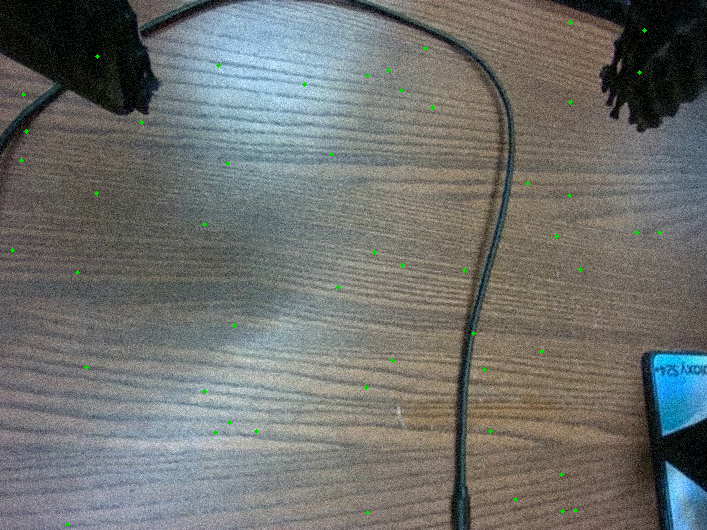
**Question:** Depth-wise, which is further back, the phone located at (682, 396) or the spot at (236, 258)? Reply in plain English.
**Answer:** Probably the phone located at (682, 396).

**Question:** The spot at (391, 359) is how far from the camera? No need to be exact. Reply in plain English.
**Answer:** I'd estimate 12 inches.

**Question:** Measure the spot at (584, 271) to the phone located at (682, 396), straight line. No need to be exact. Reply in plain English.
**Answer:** Somewhere around 5 inches.

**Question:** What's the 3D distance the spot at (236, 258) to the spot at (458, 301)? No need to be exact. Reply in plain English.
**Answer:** The distance is about 6 inches.

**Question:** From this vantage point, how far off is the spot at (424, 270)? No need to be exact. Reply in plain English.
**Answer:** Approximately 12 inches.

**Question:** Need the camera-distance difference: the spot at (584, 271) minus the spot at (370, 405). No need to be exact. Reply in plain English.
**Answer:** 3 inches more distance.

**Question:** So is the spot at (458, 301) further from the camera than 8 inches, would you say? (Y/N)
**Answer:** Y

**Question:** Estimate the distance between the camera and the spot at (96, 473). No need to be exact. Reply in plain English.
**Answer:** Approximately 9 inches.

